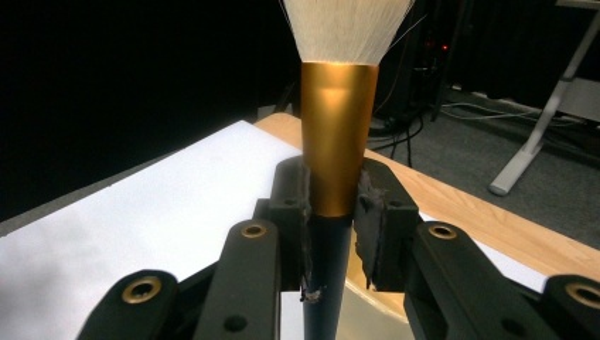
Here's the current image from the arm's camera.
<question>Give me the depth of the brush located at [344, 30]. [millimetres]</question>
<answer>67</answer>
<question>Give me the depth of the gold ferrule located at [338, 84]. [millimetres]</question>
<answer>70</answer>
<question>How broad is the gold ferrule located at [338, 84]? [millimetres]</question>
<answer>16</answer>
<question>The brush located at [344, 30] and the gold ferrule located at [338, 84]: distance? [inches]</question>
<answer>0.4</answer>
